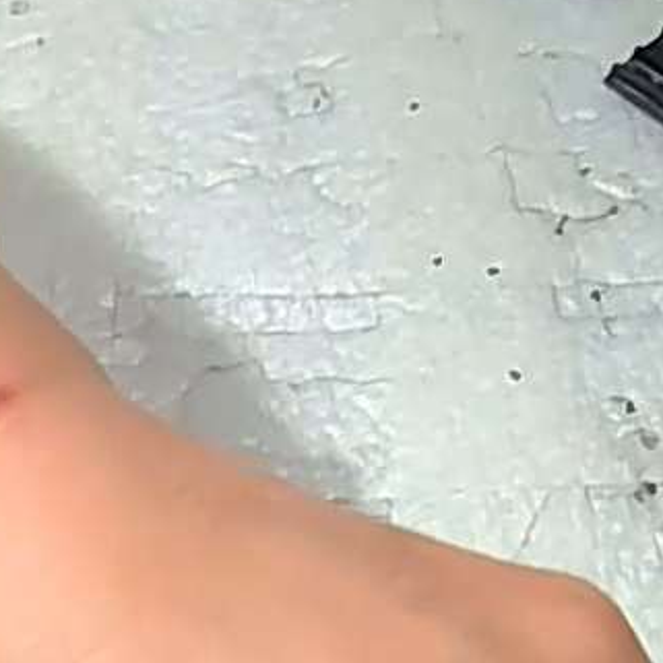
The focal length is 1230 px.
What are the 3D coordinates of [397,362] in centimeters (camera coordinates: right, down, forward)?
(1.5, 0.7, 27.6)

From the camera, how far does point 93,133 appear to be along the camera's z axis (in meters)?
0.306

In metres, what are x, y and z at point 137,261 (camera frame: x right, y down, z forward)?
(-0.045, -0.016, 0.286)

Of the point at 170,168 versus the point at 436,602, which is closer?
the point at 436,602

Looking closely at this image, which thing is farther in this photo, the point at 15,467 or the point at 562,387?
the point at 562,387

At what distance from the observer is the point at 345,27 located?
0.327 m

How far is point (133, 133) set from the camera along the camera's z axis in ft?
1.006

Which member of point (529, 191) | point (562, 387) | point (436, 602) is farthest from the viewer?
point (529, 191)

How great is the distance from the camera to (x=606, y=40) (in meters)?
0.326

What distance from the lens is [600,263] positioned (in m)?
0.288

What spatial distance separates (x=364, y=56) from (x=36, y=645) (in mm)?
220

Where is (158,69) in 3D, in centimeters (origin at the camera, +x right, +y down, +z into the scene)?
(-4.5, -6.8, 31.8)

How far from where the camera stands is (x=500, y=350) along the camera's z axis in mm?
274

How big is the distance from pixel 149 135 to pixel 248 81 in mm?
29

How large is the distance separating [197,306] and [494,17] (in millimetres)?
119

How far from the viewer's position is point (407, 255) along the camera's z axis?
0.950 ft

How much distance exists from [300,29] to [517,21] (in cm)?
5.9

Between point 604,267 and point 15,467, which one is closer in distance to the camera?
point 15,467

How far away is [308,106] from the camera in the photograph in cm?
31.4

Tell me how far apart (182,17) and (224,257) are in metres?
0.078

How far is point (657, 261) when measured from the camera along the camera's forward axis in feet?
0.943

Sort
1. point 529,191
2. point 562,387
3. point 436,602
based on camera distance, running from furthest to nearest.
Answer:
point 529,191
point 562,387
point 436,602

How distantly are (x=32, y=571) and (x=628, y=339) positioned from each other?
0.175 meters
